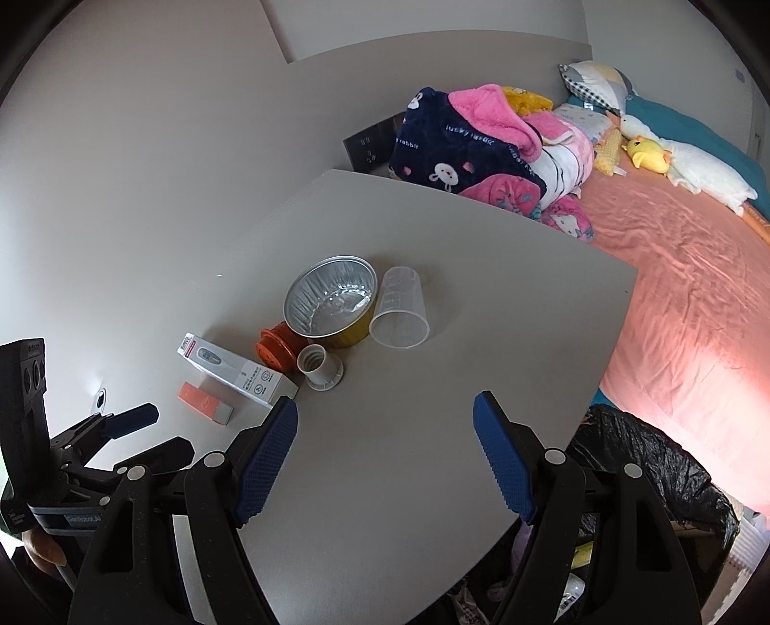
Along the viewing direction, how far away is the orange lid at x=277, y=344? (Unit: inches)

Depth: 8.4 in.

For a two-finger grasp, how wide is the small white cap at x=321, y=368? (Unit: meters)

The small white cap at x=321, y=368: about 0.038 m.

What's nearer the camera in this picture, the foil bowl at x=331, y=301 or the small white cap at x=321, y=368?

The small white cap is closer to the camera.

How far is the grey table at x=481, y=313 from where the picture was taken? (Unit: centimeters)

About 22.7 cm.

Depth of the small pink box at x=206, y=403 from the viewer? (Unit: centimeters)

It's 22.1 cm away.

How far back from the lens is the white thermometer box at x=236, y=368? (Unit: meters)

Around 0.224 m.

